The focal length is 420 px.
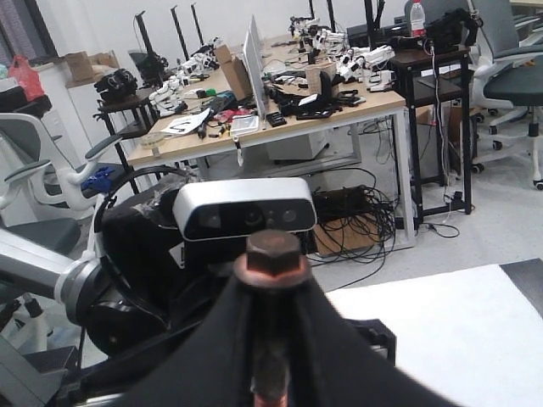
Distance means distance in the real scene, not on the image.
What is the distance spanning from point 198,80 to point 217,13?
1327mm

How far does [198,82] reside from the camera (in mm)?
2752

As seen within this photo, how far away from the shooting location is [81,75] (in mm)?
3713

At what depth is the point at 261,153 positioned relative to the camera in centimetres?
356.7

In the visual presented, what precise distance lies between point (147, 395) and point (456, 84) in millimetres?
2177

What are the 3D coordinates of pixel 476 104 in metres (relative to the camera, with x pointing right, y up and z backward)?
(1.129, 0.442, -2.318)

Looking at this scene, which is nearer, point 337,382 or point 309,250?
point 337,382

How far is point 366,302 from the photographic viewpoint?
29.33 inches

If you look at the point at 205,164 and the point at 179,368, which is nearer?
the point at 179,368

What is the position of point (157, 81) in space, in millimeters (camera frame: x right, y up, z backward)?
(-775, 692, -2806)

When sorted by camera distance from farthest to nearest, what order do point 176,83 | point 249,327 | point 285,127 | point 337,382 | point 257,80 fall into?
point 176,83, point 257,80, point 285,127, point 249,327, point 337,382

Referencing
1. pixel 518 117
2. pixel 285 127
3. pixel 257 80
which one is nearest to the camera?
pixel 285 127

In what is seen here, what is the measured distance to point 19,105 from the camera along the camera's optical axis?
9.522 ft

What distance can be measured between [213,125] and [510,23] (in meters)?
1.728

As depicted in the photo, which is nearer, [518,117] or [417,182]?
[417,182]

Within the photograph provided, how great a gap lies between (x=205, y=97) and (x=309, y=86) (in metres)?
0.727

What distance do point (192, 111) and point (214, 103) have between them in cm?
16.5

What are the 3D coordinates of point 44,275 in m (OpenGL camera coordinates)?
(-0.191, -0.077, -0.352)

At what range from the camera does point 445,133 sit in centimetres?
237.6

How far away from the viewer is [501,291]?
0.696 metres

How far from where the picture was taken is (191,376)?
0.221ft

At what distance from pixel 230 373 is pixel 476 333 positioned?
675 mm

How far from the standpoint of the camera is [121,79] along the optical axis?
244.3cm
